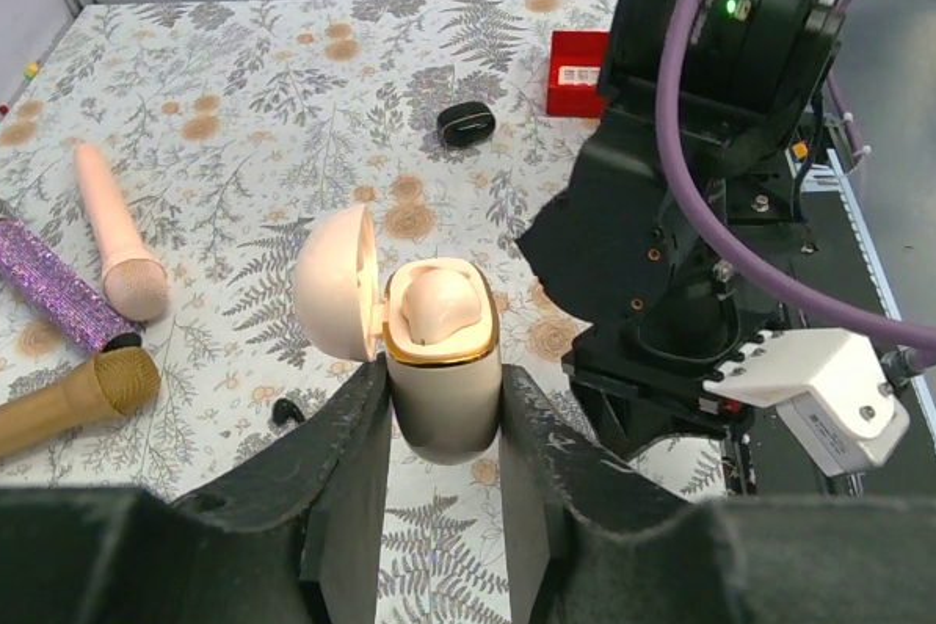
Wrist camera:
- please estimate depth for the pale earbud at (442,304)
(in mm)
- About 126 millimeters.
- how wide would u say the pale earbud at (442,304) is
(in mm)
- 14 millimeters wide.
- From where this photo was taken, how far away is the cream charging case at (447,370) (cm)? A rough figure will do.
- It's about 12 centimeters away.
